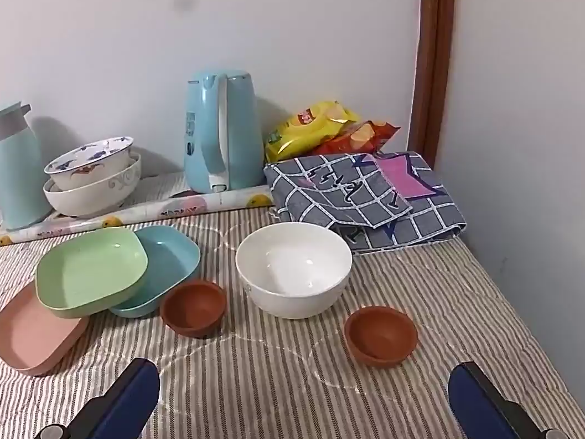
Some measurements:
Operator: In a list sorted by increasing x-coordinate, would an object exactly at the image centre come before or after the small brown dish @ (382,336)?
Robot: before
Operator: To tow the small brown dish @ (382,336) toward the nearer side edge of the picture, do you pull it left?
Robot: no
